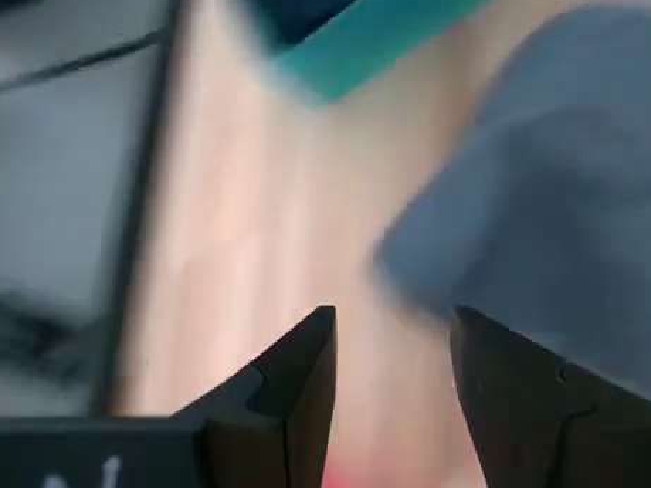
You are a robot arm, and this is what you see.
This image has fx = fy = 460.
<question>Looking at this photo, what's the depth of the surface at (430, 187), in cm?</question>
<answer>I'd say 24.4 cm.</answer>
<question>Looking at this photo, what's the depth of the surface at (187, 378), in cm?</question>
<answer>I'd say 34.2 cm.</answer>
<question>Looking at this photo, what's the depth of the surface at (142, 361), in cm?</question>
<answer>I'd say 36.7 cm.</answer>
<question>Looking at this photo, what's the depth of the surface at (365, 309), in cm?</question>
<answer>I'd say 29.2 cm.</answer>
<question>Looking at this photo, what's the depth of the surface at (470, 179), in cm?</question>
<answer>I'd say 22.6 cm.</answer>
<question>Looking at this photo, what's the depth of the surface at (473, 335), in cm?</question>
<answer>I'd say 8.7 cm.</answer>
